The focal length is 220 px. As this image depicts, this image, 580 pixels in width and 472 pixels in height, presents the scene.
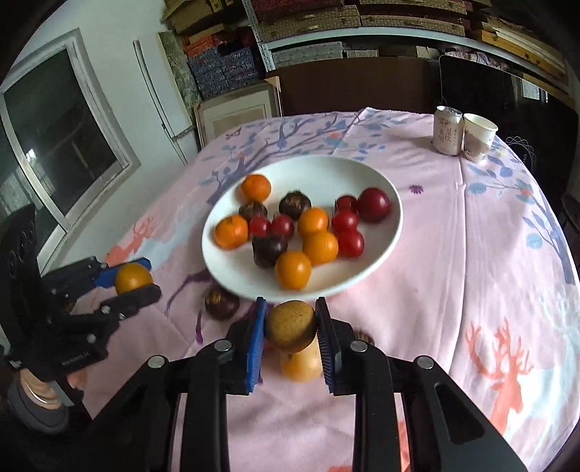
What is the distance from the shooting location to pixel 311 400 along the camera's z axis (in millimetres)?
160

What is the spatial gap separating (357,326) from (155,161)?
149.5 cm

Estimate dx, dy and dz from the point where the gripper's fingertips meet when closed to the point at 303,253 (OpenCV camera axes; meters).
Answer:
(0.010, -0.030, 0.089)

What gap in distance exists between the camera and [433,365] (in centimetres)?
6.1

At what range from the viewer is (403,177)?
316 mm

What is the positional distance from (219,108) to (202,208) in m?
1.17

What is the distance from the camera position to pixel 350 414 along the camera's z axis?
142 mm

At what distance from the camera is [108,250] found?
3.165 ft

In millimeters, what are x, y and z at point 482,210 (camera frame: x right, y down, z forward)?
(274, -53, 230)

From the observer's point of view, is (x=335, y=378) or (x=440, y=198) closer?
(x=335, y=378)

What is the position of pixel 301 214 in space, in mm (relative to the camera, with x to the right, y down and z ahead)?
(11, -41, 282)

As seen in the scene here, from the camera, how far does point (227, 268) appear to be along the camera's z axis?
0.26 meters

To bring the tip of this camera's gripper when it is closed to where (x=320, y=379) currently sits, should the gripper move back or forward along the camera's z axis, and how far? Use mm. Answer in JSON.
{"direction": "forward", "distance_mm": 42}

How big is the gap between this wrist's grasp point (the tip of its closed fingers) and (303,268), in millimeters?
84

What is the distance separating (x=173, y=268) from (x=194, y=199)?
0.17 meters

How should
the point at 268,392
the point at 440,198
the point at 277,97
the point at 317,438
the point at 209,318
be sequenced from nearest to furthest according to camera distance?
the point at 317,438, the point at 268,392, the point at 209,318, the point at 440,198, the point at 277,97

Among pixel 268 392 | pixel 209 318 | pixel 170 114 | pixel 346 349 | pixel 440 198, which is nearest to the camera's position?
pixel 346 349

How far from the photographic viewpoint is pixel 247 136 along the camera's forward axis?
58.7 centimetres

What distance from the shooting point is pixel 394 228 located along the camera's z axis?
217mm

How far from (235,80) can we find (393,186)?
1.44 meters

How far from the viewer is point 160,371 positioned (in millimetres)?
60

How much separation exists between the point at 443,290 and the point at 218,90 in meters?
1.67

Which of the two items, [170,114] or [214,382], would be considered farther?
[170,114]

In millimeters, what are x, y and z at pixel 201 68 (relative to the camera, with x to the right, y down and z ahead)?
(-638, -1250, 1091)

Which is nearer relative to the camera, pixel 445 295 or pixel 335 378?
pixel 335 378

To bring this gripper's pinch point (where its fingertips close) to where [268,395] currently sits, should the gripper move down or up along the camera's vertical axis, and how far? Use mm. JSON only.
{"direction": "down", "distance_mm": 98}

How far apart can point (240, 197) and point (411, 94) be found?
3.458 ft
